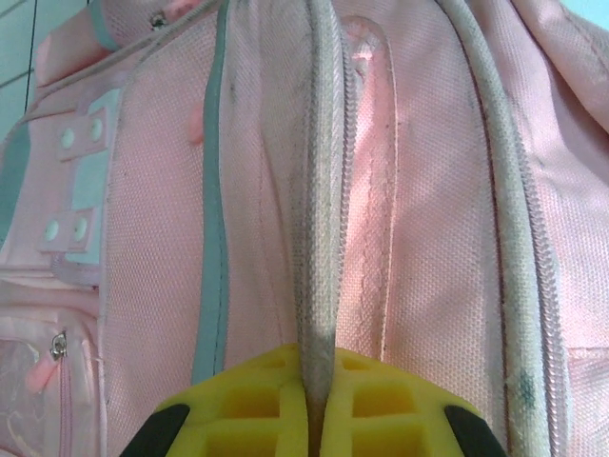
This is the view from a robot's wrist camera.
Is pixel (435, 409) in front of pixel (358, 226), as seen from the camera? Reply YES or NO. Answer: YES
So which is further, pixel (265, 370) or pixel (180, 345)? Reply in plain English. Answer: Pixel (180, 345), I'd say.
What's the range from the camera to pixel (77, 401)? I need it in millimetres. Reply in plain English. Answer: Estimated at 197 mm.
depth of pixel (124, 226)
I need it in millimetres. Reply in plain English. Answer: It's 180 mm away.
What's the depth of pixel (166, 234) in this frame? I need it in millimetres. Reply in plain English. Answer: It's roughly 165 mm from the lens.
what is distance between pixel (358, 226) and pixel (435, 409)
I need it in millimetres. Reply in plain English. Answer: Around 71 mm.
